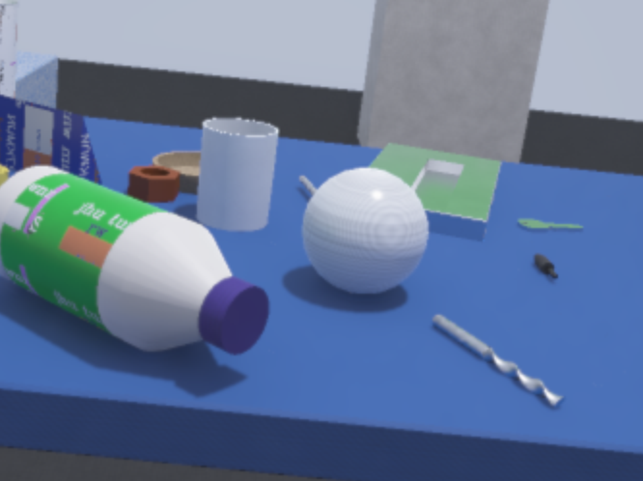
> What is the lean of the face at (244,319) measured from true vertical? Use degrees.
0°.
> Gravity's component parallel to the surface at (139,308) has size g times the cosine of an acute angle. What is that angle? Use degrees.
2°.
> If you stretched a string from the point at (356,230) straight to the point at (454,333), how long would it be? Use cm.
7.0 cm.
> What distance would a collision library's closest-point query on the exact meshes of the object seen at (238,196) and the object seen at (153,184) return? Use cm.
2.4 cm.
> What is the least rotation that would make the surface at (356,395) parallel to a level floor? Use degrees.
0°.
